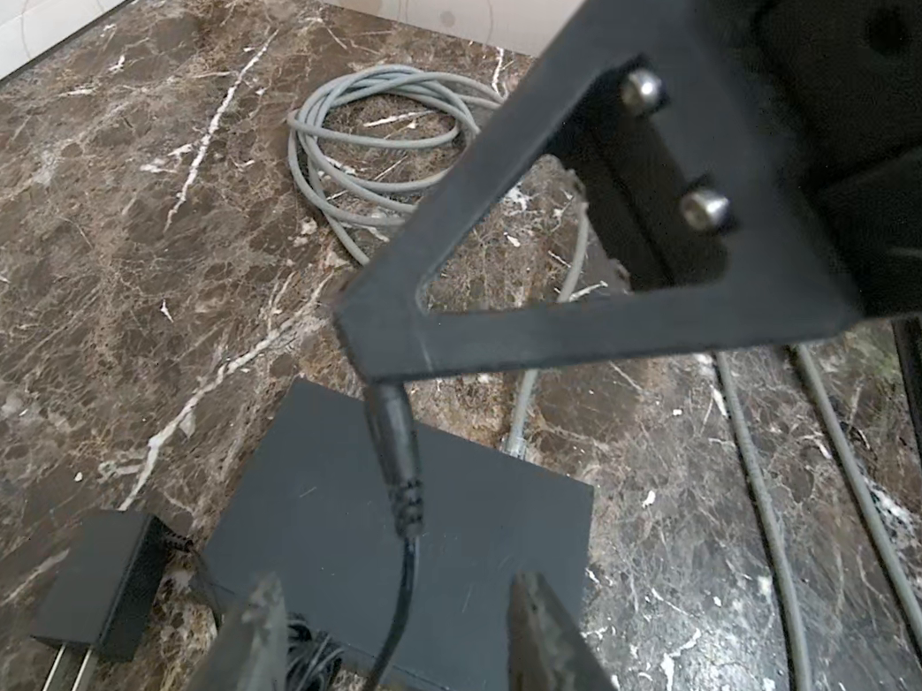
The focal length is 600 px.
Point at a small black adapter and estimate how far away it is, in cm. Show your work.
Location: (95, 607)
Opposite edges: (54, 583), (145, 628)
Apparent size = √((145 - 54)² + (628 - 583)²) = 102 px
Actual size ≈ 4.1 cm
Distance from the camera = focal length · actual size / apparent size = 600 · 4.1 / 102 = 24.1 cm
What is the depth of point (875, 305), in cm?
9.0
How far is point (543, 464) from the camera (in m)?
0.32
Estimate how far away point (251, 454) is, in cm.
31.1
